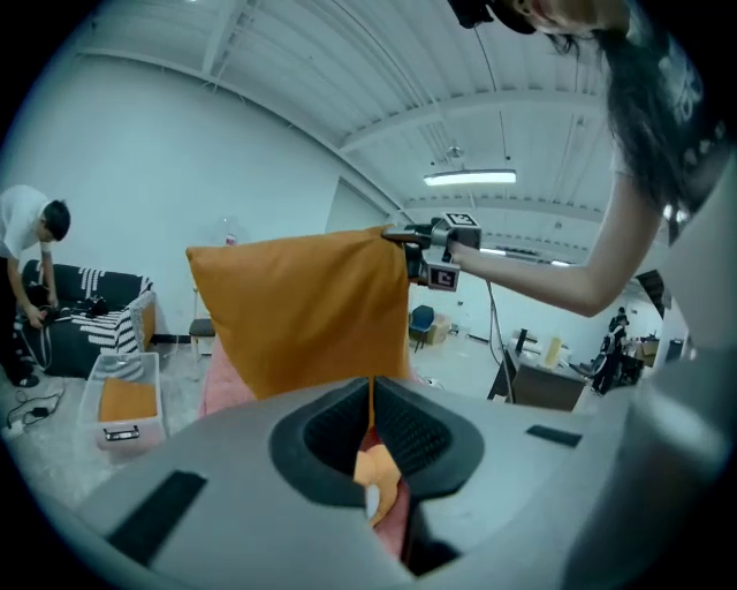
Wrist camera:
[request] Is pixel (506,228) nearer the camera than pixel (431,228), or is it the reverse?
[reply] pixel (431,228)
[request] Tell me the distance from the viewpoint to pixel (420,178). Give it in cm. No need to be exact.
[reply] 253
[request] For pixel (302,178) and pixel (402,188), whose distance to the camera is larger?
[reply] pixel (402,188)
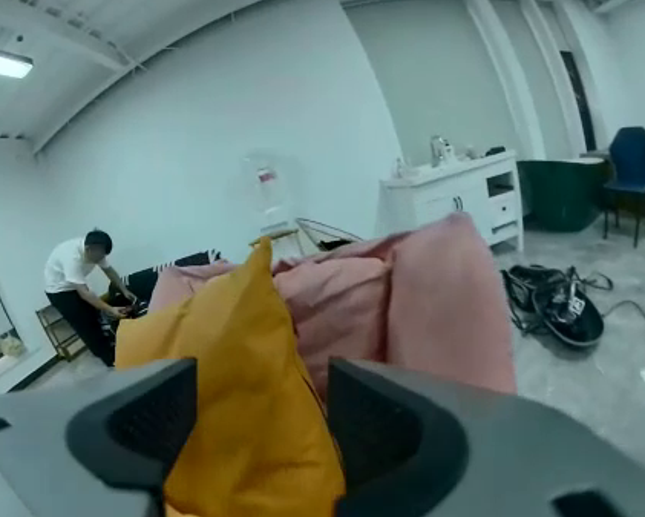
[request] Is the orange pillow @ (247,379) nearer the camera than pixel (213,241), or is it the reverse?
[reply] orange pillow @ (247,379)
[request] Tell me the distance from the viewpoint to pixel (432,263). Give it in cm. No need to be exact.
[reply] 28
[request] For pixel (435,301) and pixel (135,247), whose distance to the camera is larger?
[reply] pixel (135,247)
